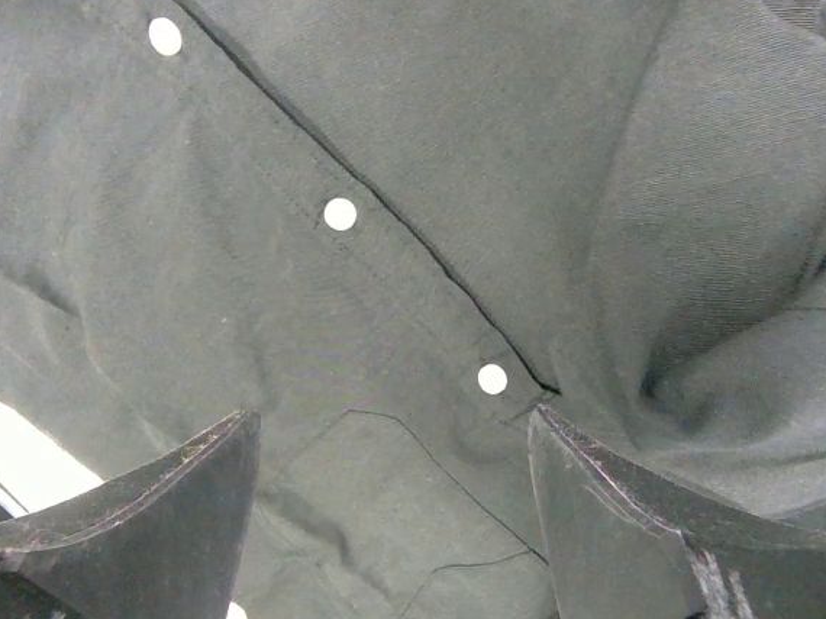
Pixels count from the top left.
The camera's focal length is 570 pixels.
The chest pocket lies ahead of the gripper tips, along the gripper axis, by 0.9 cm.
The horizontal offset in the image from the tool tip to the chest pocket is 1.9 cm to the right.
